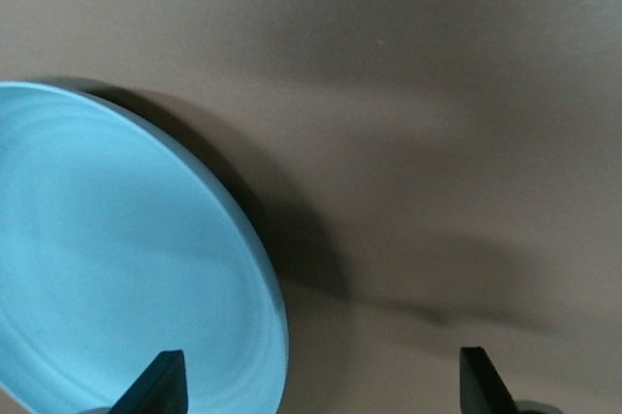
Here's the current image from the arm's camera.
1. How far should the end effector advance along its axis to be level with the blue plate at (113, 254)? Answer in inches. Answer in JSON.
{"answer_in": 2.3}
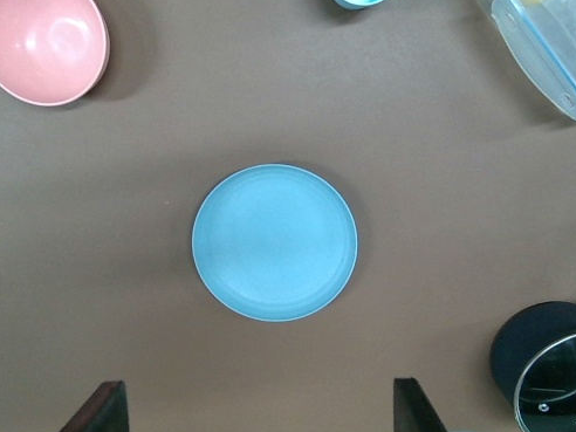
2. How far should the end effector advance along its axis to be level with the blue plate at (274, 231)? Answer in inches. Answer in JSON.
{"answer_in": 15.8}
